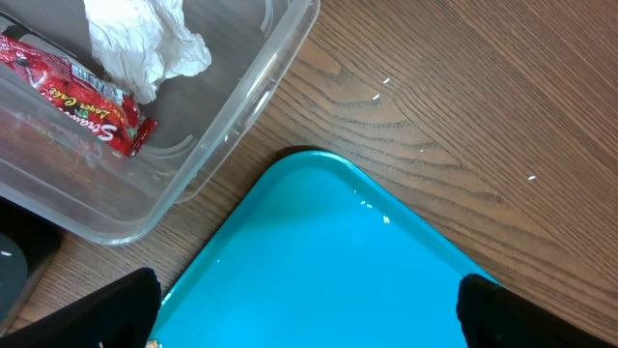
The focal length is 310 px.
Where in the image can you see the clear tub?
(241, 106)

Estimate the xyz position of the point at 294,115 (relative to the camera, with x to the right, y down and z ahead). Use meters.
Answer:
(-0.011, -0.046, 0.241)

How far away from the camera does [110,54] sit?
0.181 metres

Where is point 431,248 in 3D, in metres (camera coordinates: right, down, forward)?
(0.105, 0.064, 0.272)

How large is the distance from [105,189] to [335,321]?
8.38 inches

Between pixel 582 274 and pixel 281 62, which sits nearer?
pixel 281 62

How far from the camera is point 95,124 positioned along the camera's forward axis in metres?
0.201

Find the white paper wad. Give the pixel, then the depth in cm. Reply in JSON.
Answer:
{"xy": [145, 43], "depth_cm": 17.7}

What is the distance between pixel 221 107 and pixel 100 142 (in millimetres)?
87

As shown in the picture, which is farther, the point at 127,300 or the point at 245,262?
the point at 245,262

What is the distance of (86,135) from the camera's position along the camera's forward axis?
8.54 inches

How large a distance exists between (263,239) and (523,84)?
0.254 meters

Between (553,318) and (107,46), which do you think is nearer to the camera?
(553,318)

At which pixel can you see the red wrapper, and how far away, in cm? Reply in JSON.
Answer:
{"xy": [72, 92], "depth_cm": 18.9}

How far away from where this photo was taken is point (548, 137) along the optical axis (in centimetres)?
27.5

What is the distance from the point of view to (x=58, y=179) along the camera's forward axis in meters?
0.219

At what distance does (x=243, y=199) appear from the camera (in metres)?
0.238

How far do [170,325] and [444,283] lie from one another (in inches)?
9.38

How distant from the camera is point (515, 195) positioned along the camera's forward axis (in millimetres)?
280

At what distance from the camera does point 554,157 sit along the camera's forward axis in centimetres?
28.0
